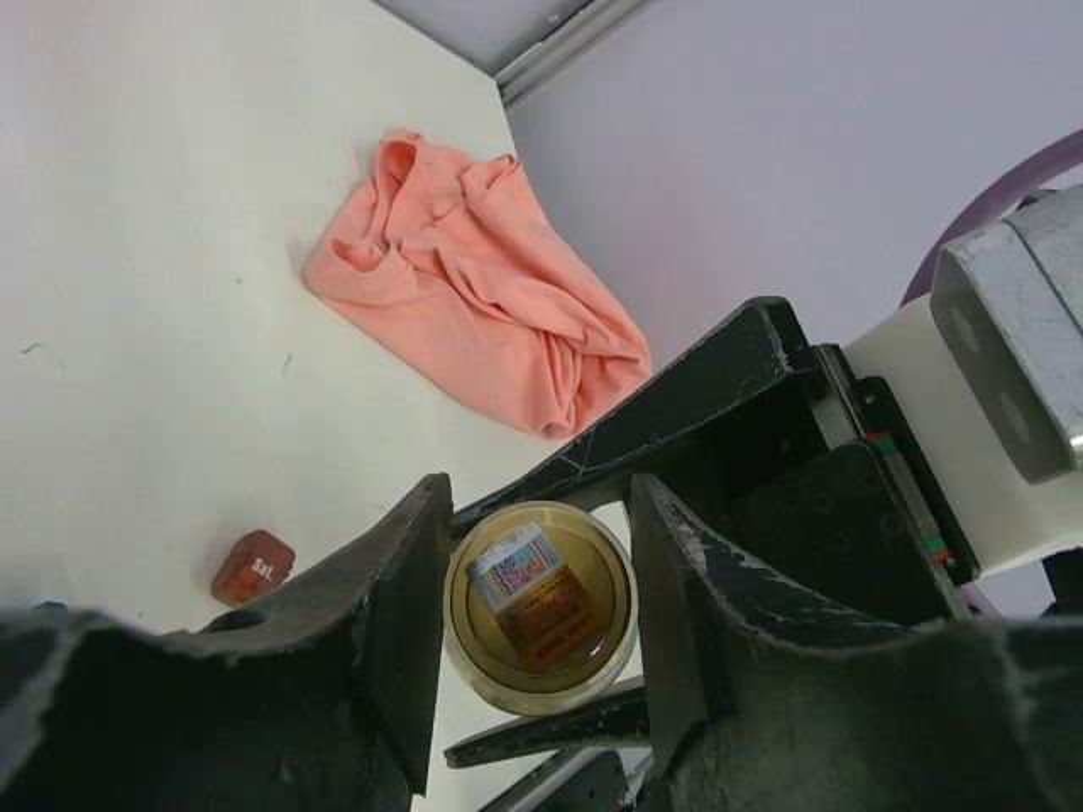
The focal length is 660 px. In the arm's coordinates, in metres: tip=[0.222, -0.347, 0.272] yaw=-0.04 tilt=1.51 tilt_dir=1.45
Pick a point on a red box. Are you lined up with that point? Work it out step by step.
Red box: pixel (258, 565)
Spot straight below the gripper: (541, 489)
Gap right in the picture ~ 0.061 m (measured in the arm's xy plane; from this camera angle, the point appears left of the landing spot)
Gap up in the picture ~ 0.054 m (measured in the arm's xy plane; from this camera angle, the point appears below the landing spot)
Picture right, in the arm's axes = (cos(yaw), sin(yaw)) = (cos(-0.04), sin(-0.04)) = (0.999, -0.040)
Picture up, in the arm's axes = (-sin(yaw), cos(yaw)) = (0.040, 0.999)
Move = gap right * picture right + gap up * picture up = 0.061 * (0.999, -0.040) + 0.054 * (0.040, 0.999) = (0.063, 0.052) m
Goal = tip + move = (0.222, -0.347) + (0.063, 0.052) = (0.285, -0.295) m
Length of the move = sqrt(0.063**2 + 0.052**2) = 0.082 m
Lined up (within 0.02 m)? 0.082 >= 0.02, so no
